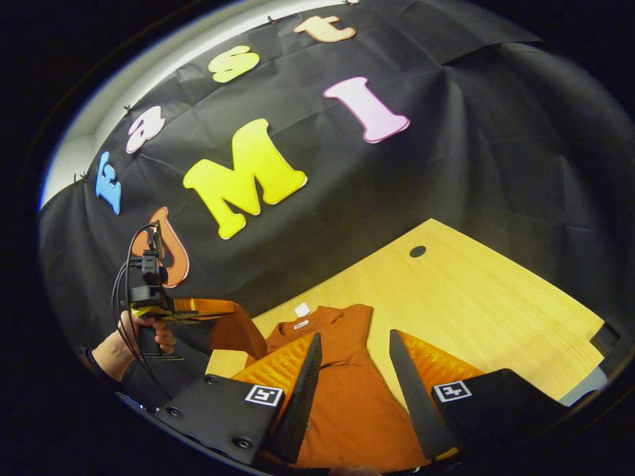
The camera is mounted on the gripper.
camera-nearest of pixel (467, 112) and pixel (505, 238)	pixel (467, 112)
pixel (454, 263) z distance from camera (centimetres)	44.4
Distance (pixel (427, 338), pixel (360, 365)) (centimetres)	14.7
